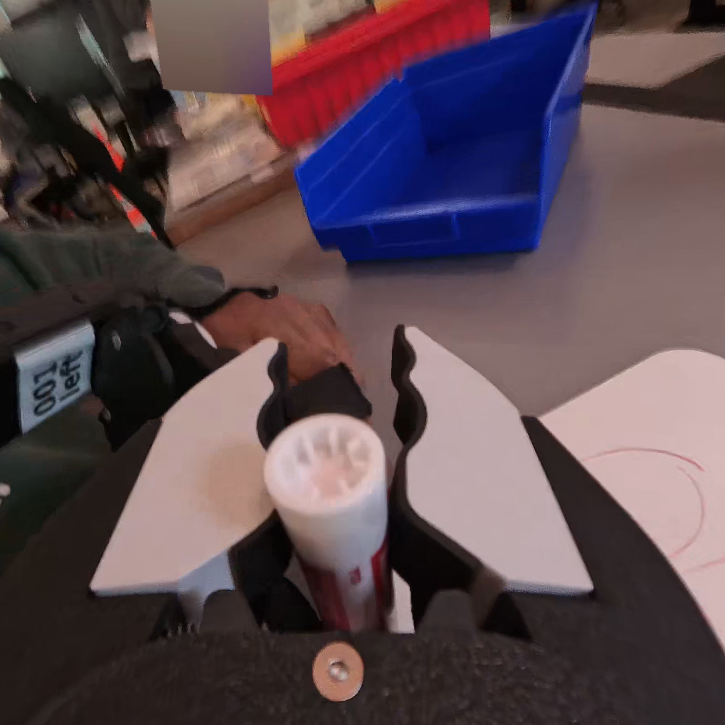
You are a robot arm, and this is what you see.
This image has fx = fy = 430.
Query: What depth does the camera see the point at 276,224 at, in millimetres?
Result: 601 millimetres
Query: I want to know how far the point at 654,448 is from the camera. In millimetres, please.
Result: 217 millimetres
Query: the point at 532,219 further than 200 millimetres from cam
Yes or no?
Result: Yes
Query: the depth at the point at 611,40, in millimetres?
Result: 689 millimetres
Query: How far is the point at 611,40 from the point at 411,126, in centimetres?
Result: 38.8 centimetres
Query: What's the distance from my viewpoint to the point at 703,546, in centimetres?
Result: 18.2 centimetres
